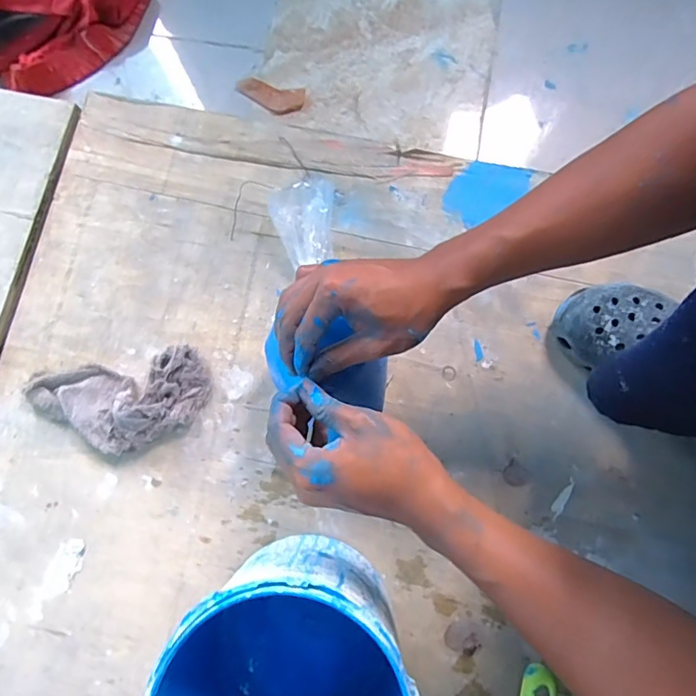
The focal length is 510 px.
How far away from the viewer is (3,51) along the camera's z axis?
678 mm

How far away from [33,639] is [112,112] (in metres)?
0.581

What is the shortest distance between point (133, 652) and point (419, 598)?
291mm

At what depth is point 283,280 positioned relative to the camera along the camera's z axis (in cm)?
57.7

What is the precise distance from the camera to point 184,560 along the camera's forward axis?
525 mm

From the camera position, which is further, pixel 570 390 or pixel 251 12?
pixel 251 12

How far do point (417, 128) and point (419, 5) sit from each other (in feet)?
0.614

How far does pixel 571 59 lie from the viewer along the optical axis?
692 millimetres

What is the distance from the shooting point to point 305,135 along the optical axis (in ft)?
1.958

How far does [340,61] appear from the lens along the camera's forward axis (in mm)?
712

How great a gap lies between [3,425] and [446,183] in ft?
1.830

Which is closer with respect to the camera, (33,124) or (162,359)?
(162,359)

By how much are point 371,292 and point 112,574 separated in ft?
1.328

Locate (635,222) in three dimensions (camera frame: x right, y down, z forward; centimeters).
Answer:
(20.0, -8.8, 35.4)

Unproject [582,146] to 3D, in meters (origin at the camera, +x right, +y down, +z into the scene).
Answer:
(0.314, -0.270, 0.681)

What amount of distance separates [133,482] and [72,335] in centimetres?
17.7

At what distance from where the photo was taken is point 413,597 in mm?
519

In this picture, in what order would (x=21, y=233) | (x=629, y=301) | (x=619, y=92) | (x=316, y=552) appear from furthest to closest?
(x=619, y=92) > (x=21, y=233) > (x=629, y=301) > (x=316, y=552)

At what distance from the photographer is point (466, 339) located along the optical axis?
561 millimetres

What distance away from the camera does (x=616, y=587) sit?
0.309m

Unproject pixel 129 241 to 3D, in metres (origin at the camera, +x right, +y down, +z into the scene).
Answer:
(-0.250, -0.122, 0.581)

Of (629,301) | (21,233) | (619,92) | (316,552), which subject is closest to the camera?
(316,552)

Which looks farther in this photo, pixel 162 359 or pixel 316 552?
pixel 162 359
